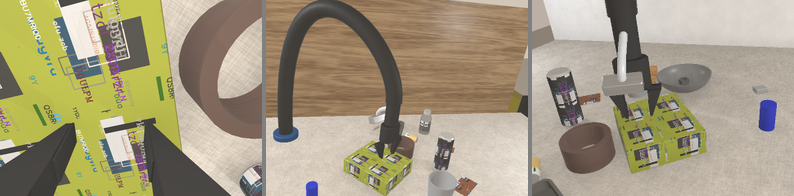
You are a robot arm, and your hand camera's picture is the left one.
How far away does the box located at [87, 87] sit from the point where this was shot?
A. 304 mm B. 148 mm C. 212 mm D. 103 mm
D
What's the length of the vector from the spot at pixel [155, 95] to the box located at [87, 87]?
A. 11 mm B. 27 mm C. 18 mm D. 42 mm
D
How far does the spot at pixel [174, 64] lie from the point of view of this shot?
A. 150 mm B. 231 mm
A
Depth to the spot at pixel [155, 95], please.
A. 106 mm B. 225 mm
A
Please report the distance between the lens and the spot at pixel [35, 100].
A. 211 mm B. 106 mm C. 417 mm D. 54 mm
B
Measure the spot at pixel [246, 114] to the spot at pixel [102, 87], straight line.
A. 216 mm B. 115 mm
B
Guess how far the spot at pixel [246, 114] is from the lens.
A. 64 mm B. 93 mm C. 134 mm
C
What's the range from the camera to the spot at pixel [256, 9]?
A. 90 mm B. 158 mm
A
